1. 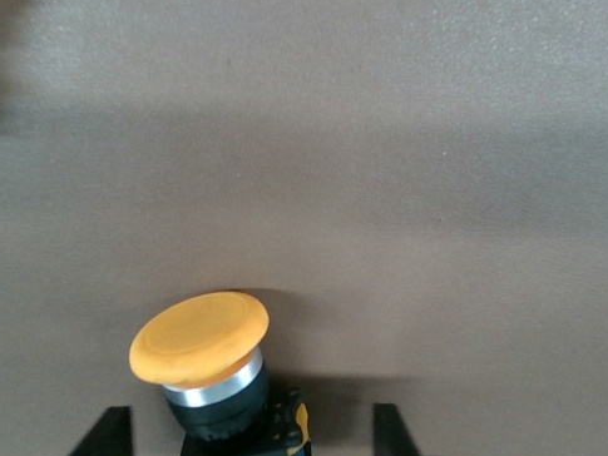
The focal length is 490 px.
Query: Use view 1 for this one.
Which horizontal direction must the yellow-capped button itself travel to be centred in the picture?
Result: Right.
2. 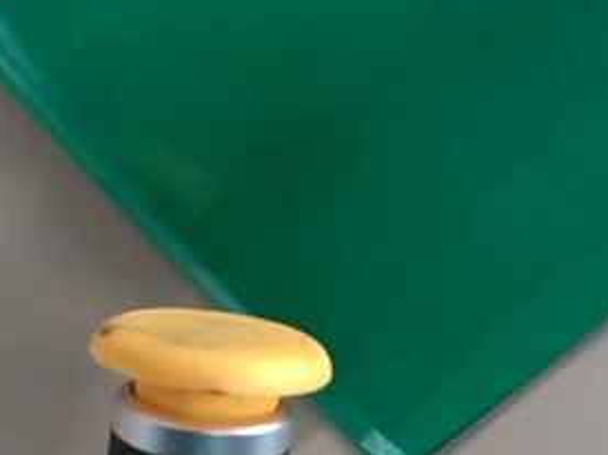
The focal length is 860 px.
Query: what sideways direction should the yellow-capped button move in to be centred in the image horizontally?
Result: Right.
